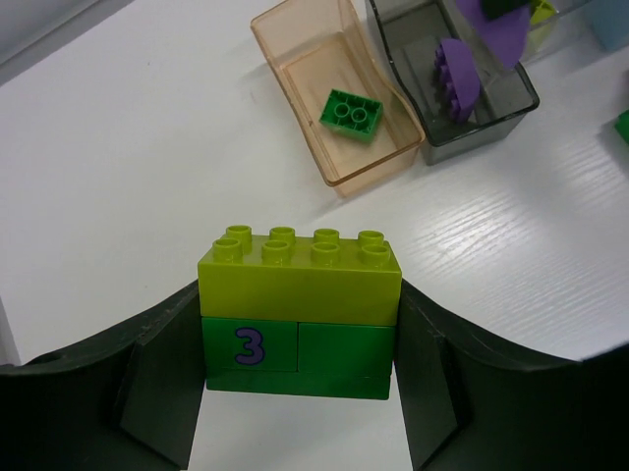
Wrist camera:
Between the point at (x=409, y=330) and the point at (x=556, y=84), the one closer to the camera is the point at (x=409, y=330).
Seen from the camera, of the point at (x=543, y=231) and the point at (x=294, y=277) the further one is the point at (x=543, y=231).
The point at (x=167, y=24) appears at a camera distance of 40.9 cm.
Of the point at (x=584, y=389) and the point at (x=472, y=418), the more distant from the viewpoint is the point at (x=472, y=418).
